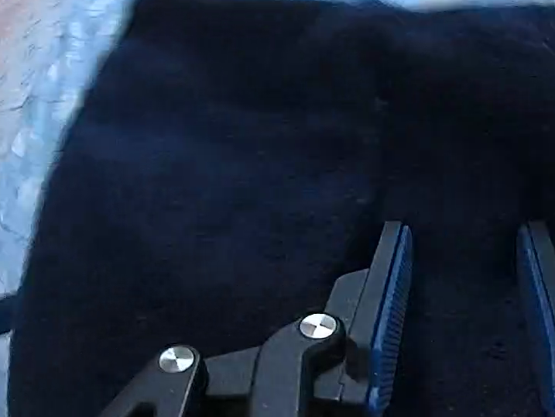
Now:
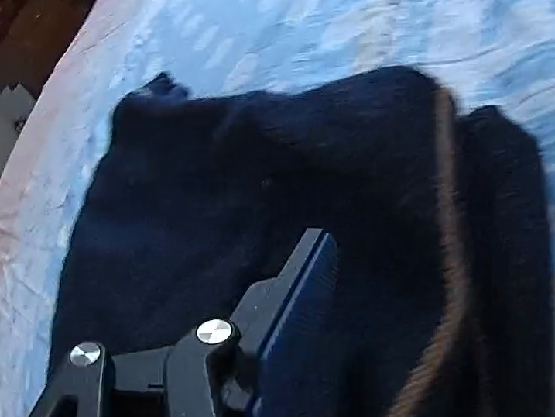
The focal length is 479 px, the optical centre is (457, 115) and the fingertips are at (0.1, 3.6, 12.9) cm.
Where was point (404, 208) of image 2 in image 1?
out of view
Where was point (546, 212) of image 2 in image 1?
out of view
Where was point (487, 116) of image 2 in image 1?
out of view
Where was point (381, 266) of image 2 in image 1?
[523, 199]
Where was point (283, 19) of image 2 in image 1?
out of view
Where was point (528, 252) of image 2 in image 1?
out of view
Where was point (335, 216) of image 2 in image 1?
[470, 150]
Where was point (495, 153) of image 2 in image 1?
out of view
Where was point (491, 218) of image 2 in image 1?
out of view
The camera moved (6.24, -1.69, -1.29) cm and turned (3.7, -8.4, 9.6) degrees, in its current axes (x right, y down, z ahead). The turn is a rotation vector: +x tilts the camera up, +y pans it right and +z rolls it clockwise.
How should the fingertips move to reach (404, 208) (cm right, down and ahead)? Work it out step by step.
In image 1: out of view, so can't triangulate
Depth ≈ 14.1 cm
Right of the camera = (x − centre x) × depth / focal length = (404 − 457) × 14.1 / 479 = -1.6 cm
Down from the camera = (y − centre y) × depth / focal length = (208 − 115) × 14.1 / 479 = 2.7 cm
Offset = (right, down, depth) − fingertips = (-1.6, 2.7, 14.1) − (0.1, 3.6, 12.9) = (-1.7, -0.9, 1.2) cm
Would closing now pinch that exact spot? maybe
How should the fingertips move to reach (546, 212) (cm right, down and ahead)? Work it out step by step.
In image 1: out of view, so can't triangulate
Depth ≈ 14.4 cm
Right of the camera ≈ 2.8 cm
Down from the camera ≈ 3.0 cm
Offset = (right, down, depth) − fingertips = (2.8, 3.0, 14.4) − (0.1, 3.6, 12.9) = (2.7, -0.6, 1.5) cm
Would closing now pinch that exact spot? no
